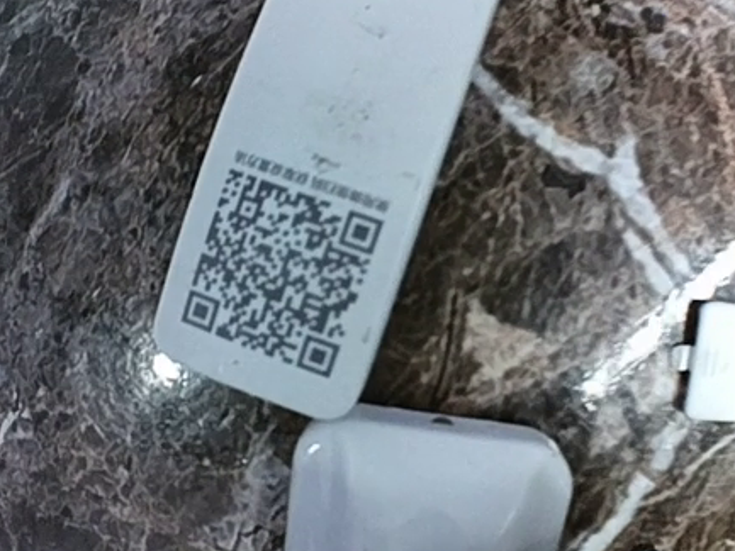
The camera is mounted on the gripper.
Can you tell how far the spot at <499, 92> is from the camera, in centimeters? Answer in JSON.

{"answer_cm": 10.4}

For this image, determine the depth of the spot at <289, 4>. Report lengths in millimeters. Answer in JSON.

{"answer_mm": 85}

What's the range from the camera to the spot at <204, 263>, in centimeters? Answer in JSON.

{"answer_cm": 8.8}

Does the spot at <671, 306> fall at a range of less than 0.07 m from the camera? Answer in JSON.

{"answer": false}

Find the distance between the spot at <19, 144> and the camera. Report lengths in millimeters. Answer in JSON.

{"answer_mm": 112}

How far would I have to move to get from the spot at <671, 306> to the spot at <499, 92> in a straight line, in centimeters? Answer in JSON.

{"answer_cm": 5.3}

